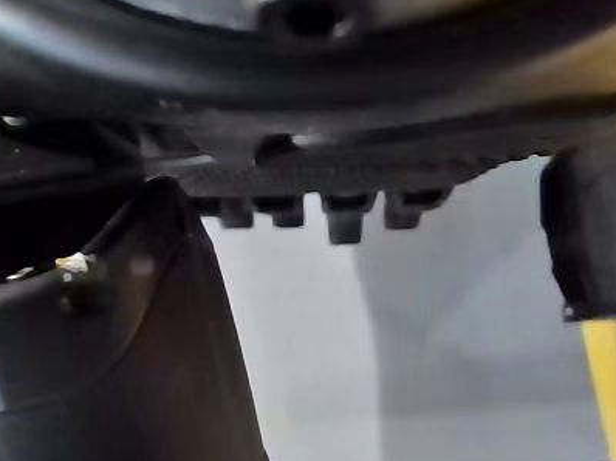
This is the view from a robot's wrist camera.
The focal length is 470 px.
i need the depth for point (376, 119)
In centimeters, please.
6.4
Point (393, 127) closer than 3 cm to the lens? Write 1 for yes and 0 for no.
0
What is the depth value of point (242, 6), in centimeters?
6.0
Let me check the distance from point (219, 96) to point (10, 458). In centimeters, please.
5.5
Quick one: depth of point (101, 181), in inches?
3.0
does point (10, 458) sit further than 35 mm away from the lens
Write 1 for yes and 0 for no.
1
